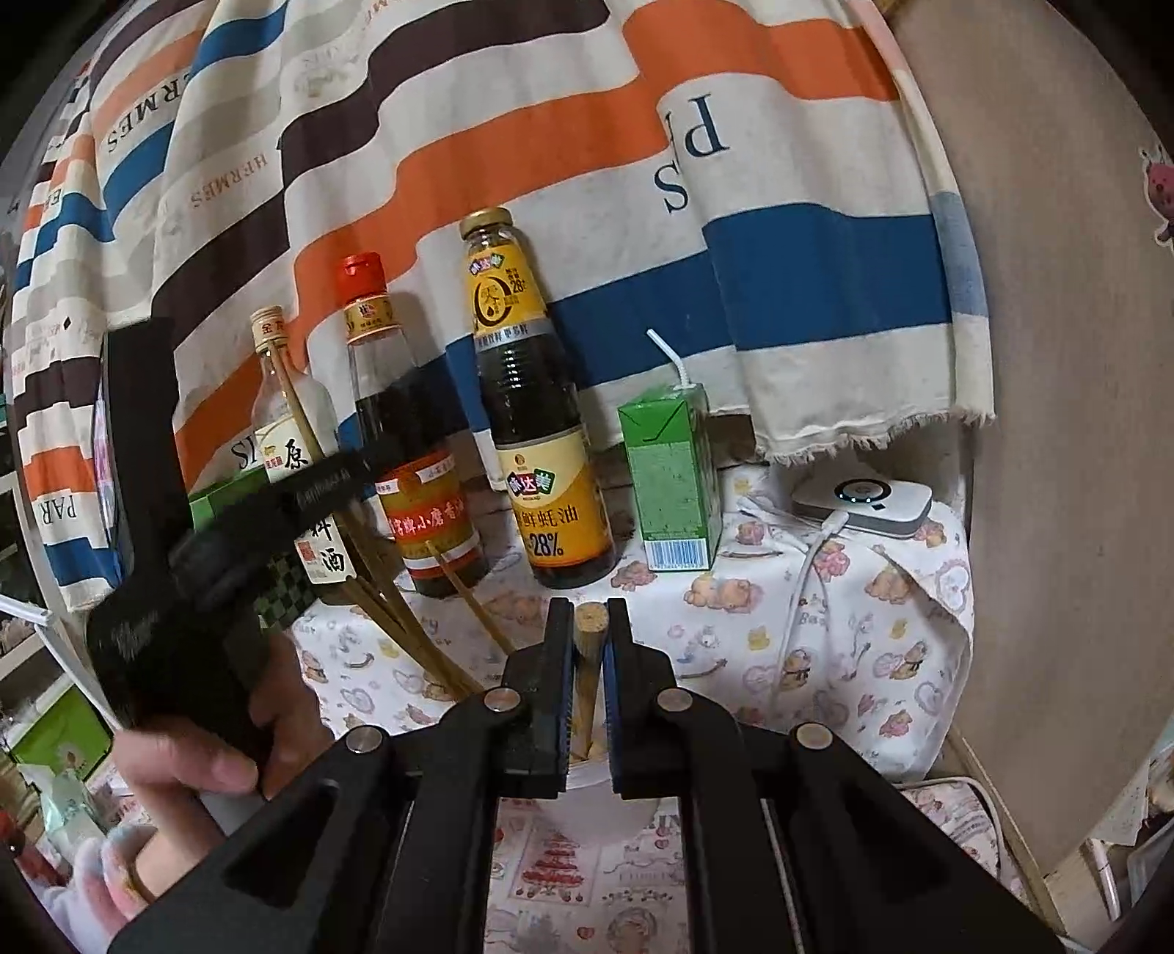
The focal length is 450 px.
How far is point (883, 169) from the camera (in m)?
0.16
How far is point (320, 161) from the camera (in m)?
0.24
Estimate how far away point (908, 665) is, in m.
0.27
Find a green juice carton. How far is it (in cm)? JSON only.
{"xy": [672, 478], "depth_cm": 25.7}
